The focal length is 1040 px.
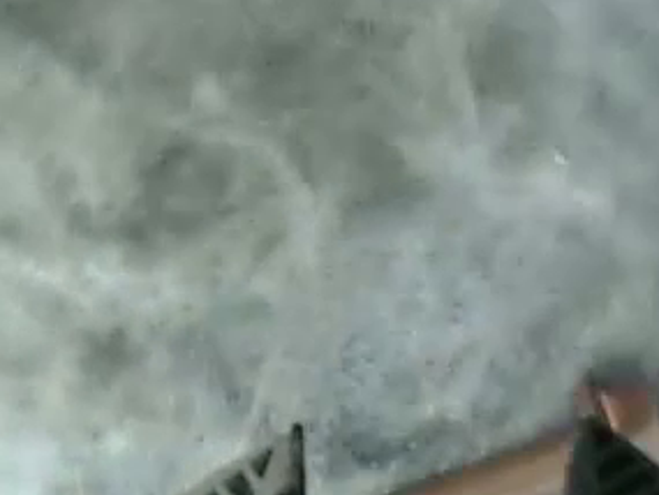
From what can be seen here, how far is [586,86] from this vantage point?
147 millimetres

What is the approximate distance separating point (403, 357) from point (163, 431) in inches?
1.58

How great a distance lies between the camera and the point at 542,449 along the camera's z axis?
0.155 meters

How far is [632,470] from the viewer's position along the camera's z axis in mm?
116

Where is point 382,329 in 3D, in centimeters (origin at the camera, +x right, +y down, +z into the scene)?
(0.8, 1.2, 15.7)

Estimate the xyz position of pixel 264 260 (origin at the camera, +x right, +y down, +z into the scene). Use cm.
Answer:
(-1.0, 0.2, 15.8)

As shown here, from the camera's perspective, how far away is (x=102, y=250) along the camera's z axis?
0.162m

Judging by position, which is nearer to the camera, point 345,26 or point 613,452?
point 613,452

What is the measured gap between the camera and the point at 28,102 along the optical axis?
161 millimetres

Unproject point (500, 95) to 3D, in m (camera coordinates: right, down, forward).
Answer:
(0.024, -0.022, 0.149)

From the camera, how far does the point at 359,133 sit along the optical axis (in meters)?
0.153

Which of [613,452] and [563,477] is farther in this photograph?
[563,477]

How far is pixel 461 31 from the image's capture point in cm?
14.9

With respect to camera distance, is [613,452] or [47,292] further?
[47,292]

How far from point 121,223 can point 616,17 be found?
7.8 cm

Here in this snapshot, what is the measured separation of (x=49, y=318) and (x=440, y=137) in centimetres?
6.6

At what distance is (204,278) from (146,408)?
2.3 centimetres

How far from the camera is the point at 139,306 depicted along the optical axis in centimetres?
16.2

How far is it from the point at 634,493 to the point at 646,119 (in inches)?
2.28

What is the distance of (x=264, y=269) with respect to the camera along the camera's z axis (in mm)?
158
